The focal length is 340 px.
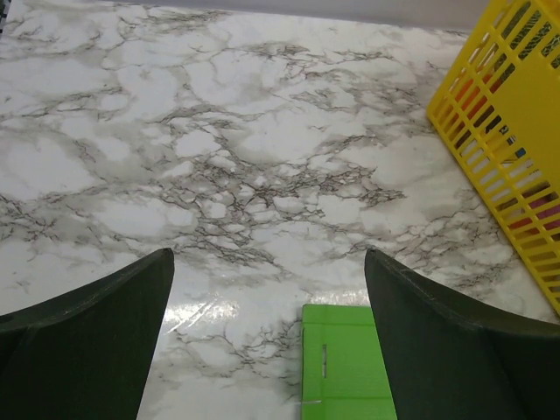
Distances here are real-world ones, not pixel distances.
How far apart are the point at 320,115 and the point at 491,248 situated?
0.301 m

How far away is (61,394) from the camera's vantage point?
75mm

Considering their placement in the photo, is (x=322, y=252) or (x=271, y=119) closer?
(x=322, y=252)

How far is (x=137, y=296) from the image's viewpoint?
11.3 cm

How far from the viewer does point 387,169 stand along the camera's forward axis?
1.588 ft

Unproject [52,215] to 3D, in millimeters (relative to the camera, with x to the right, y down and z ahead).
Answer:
(-266, 2, 393)

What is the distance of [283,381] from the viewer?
1.206 feet

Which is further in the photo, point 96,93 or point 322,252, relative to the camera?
point 96,93

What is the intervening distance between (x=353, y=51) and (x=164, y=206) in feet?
1.278

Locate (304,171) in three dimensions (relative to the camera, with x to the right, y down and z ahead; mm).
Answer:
(29, -57, 463)

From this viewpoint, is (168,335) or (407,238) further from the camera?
(407,238)

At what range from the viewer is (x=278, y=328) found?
38.6cm

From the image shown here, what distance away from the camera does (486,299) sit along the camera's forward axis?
0.436 metres

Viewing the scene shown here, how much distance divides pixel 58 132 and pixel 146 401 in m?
0.339

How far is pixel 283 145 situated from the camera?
47.2cm

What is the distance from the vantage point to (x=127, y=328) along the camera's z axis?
10.6 cm

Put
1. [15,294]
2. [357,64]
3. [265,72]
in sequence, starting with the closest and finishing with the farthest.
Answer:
1. [15,294]
2. [265,72]
3. [357,64]

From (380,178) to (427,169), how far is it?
3.04 inches

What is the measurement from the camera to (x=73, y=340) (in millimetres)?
79

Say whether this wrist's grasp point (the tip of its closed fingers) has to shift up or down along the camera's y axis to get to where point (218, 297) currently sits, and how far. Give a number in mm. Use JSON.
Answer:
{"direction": "down", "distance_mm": 76}

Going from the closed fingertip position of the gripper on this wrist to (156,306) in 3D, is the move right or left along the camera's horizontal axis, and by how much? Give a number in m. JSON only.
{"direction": "left", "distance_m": 0.041}

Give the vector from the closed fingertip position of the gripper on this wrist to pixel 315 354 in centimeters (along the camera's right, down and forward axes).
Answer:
(4.3, 13.6, 22.8)

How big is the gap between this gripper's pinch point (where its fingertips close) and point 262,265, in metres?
0.264

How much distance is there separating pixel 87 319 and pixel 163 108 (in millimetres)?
433

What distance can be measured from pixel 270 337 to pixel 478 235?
1.029 feet

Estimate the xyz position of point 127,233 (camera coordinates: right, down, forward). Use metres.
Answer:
(-0.181, 0.022, 0.399)

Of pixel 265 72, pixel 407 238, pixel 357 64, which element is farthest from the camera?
pixel 357 64
